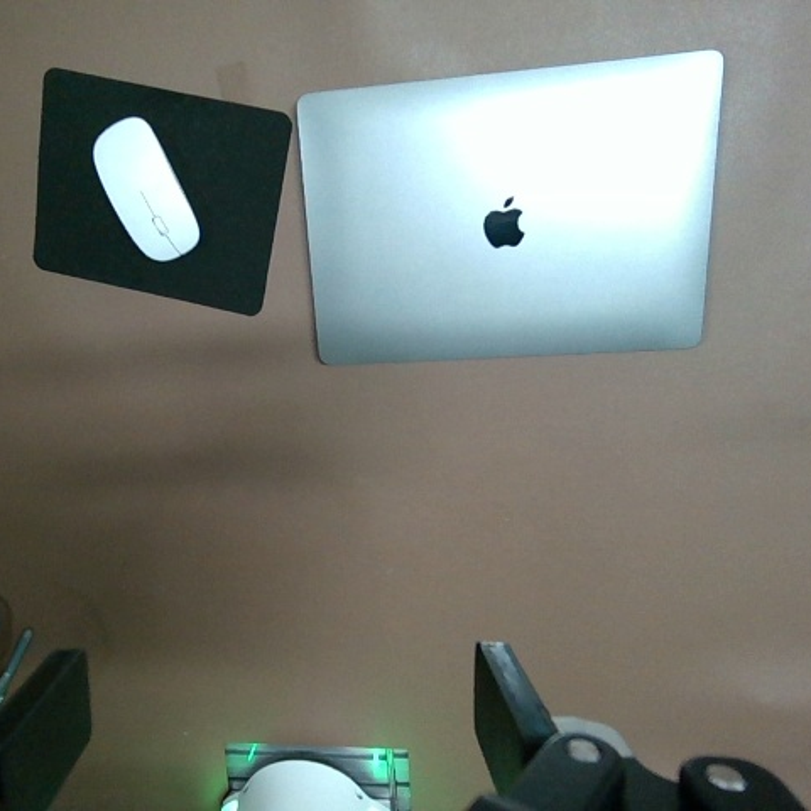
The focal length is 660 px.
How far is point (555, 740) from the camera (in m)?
0.109
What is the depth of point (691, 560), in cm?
56.9
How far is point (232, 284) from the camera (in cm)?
55.2
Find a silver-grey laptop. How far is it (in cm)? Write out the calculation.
Location: (521, 212)
Edge pixels: (307, 233), (711, 197)
Size in pixels = √((711 − 307)² + (233 − 197)²) = 406 px
Actual size ≈ 30.3 cm
Depth = focal length × actual size ÷ size in pixels = 660 × 30.3 ÷ 406 = 49.3 cm
